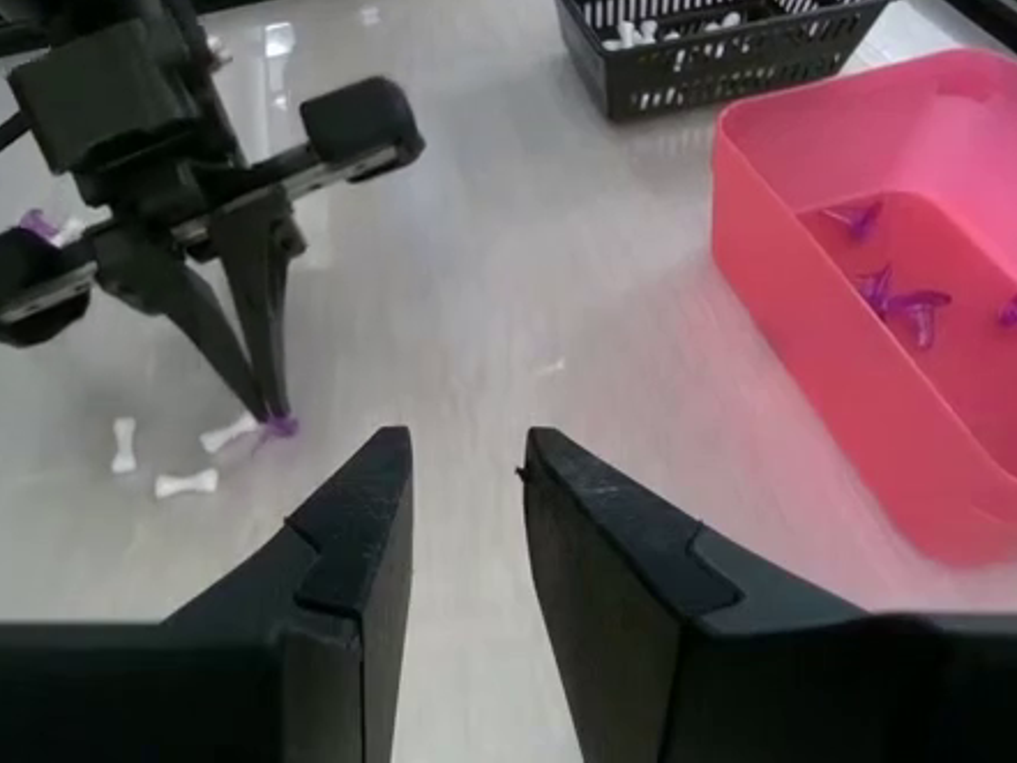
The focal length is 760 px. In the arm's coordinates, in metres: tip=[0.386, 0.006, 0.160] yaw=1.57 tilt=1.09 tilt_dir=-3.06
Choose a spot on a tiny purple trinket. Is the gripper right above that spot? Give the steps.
Tiny purple trinket: pixel (277, 422)
Where the gripper would land: (524, 750)
Gap right in the image ≈ -0.090 m
Gap up in the image ≈ 0.124 m
Image right, in the arm's axes = (cos(yaw), sin(yaw)) = (cos(1.57), sin(1.57)) = (0.001, 1.000)
Image up, in the arm's axes = (-sin(yaw), cos(yaw)) = (-1.000, 0.001)
Move = gap right · image right + gap up · image up = -0.090 · (0.001, 1.000) + 0.124 · (-1.000, 0.001) = (-0.124, -0.090) m
New position = tip + move = (0.386, 0.006) + (-0.124, -0.090) = (0.262, -0.084) m
Length of the move = √((-0.124)² + (-0.090)²) = 0.153 m
Lined up (within 0.02 m)? 0.153 ≥ 0.02, so no
